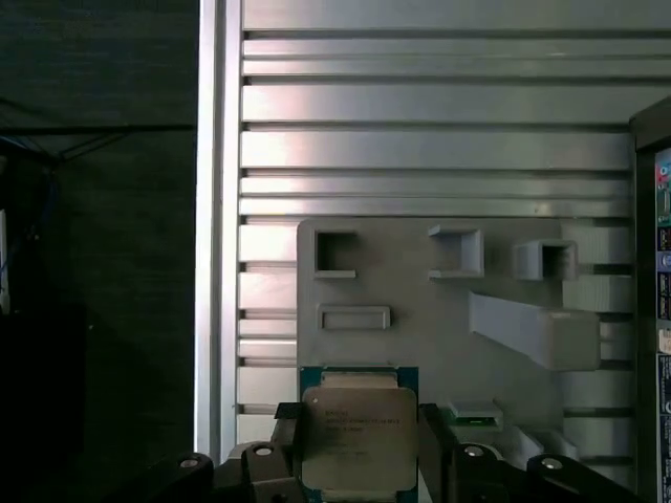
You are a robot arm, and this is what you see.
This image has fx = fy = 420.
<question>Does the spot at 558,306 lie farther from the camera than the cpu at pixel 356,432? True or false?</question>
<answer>true</answer>
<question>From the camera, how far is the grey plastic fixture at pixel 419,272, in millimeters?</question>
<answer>342 mm</answer>
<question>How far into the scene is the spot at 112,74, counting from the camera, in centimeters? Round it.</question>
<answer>123 cm</answer>
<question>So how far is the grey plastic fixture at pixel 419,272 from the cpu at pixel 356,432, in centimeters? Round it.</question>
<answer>21 cm</answer>
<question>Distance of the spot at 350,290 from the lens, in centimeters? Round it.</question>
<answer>34 cm</answer>
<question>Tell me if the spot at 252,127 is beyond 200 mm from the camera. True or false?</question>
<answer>true</answer>
